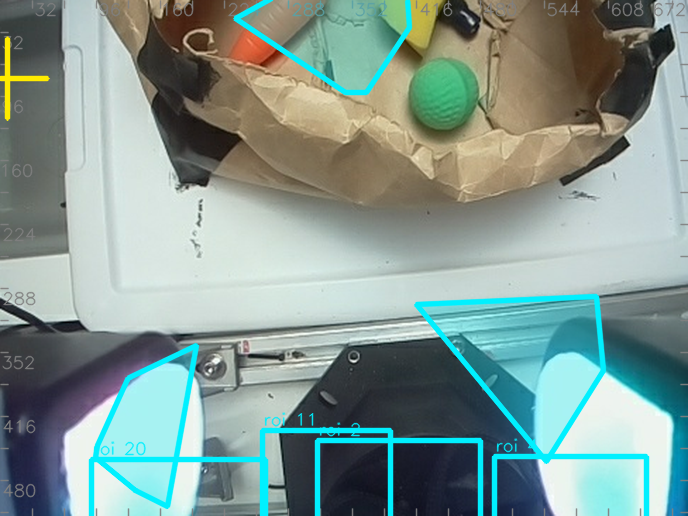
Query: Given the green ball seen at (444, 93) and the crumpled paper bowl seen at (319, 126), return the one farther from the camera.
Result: green ball
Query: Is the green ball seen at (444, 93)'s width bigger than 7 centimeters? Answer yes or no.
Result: no
